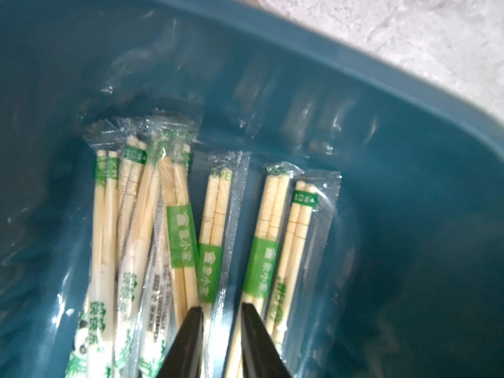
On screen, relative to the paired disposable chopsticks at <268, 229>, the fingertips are lower.
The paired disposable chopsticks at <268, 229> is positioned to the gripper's right.
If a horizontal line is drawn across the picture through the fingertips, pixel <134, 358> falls below it.
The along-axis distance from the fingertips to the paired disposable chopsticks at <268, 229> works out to 2.0 centimeters.
